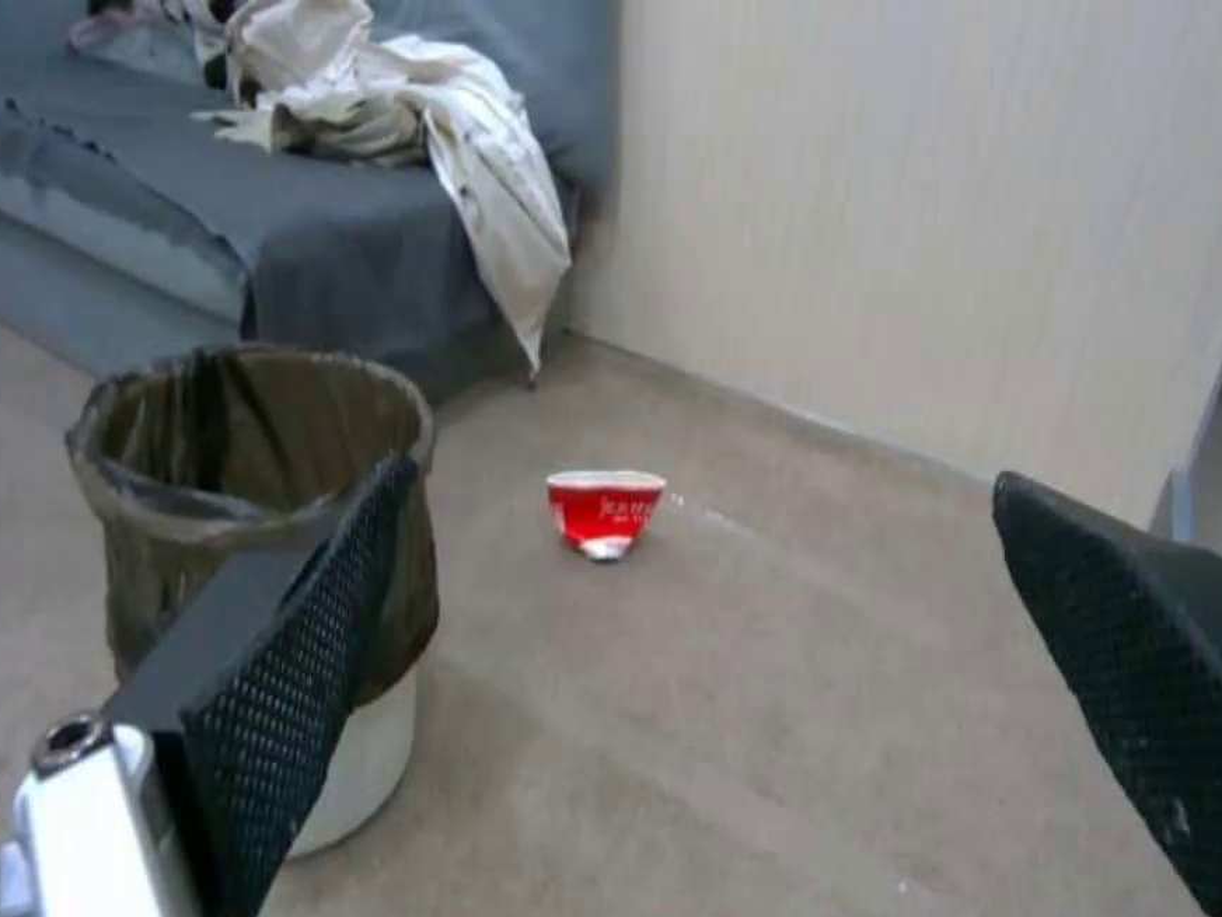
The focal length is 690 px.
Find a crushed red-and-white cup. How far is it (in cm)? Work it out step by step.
Position in the image: (603, 509)
Edge pixels: (554, 515), (649, 515)
Apparent span = 649 − 554 = 95 px
True span ≈ 12.9 cm
Distance = focal length × true span / apparent span = 690 × 12.9 / 95 = 93.7 cm
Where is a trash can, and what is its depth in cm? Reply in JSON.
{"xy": [210, 453], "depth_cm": 59.4}
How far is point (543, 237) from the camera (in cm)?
119.2
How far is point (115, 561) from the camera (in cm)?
43.8
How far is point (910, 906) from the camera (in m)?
0.590
